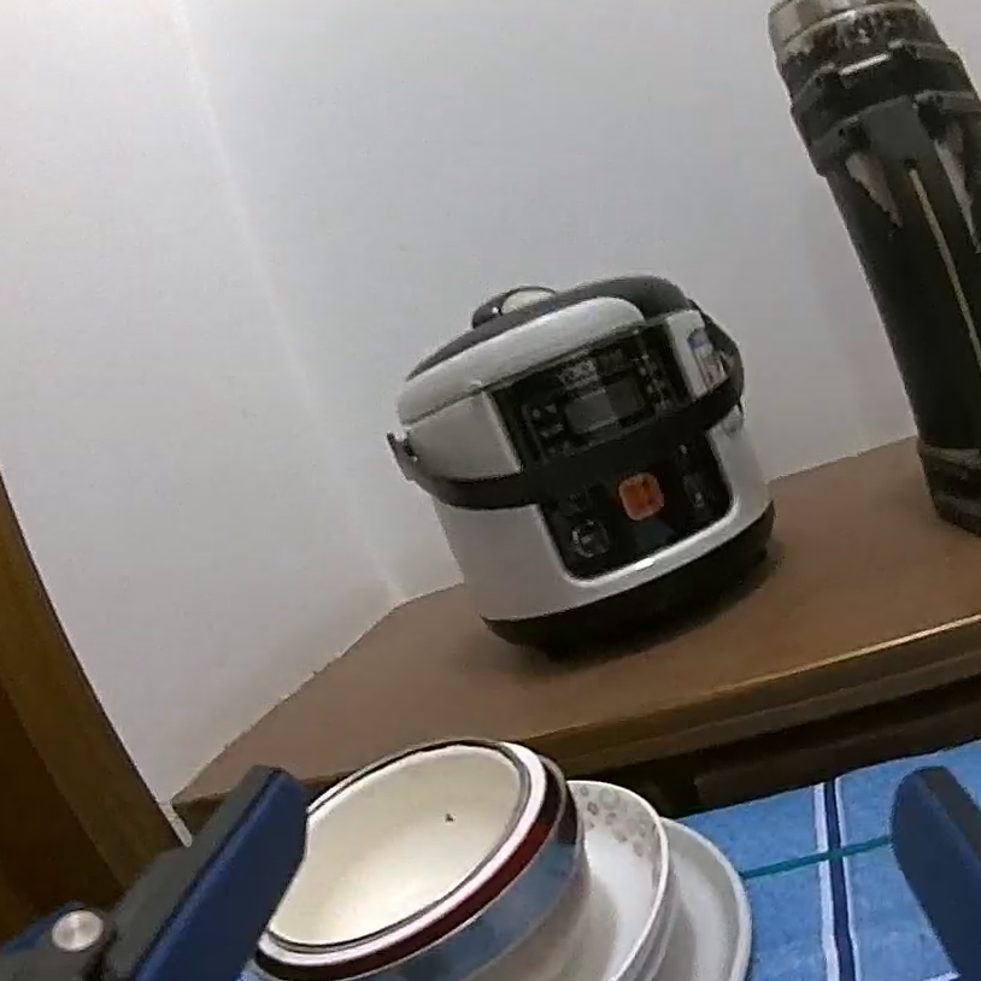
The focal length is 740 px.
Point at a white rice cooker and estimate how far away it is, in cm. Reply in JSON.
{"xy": [579, 447], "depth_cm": 39.1}
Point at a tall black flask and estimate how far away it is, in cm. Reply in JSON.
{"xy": [887, 110], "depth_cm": 30.1}
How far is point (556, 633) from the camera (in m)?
0.432
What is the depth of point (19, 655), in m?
0.374
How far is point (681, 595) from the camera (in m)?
0.421
